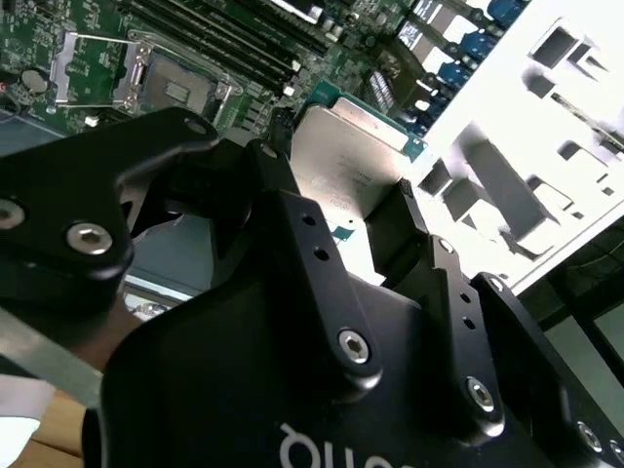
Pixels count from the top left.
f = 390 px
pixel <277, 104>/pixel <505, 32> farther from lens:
Pixel <277, 104>.
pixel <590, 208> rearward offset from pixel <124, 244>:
39 centimetres.
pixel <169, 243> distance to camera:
34 centimetres.
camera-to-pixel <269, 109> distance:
36 centimetres.
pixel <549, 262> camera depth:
51 centimetres.
